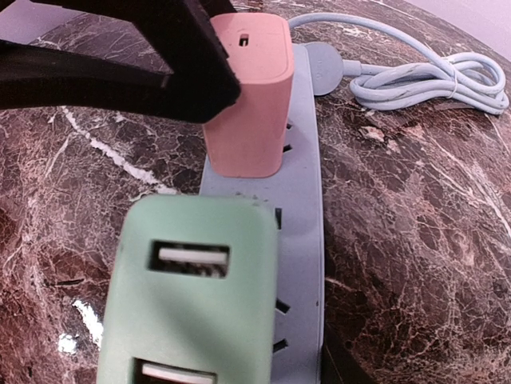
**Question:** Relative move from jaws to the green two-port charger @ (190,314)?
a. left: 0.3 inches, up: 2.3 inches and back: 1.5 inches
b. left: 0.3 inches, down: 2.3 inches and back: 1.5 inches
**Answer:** a.

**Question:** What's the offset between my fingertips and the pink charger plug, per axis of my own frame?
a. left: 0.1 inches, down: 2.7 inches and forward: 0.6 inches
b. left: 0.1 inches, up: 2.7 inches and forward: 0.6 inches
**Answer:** b.

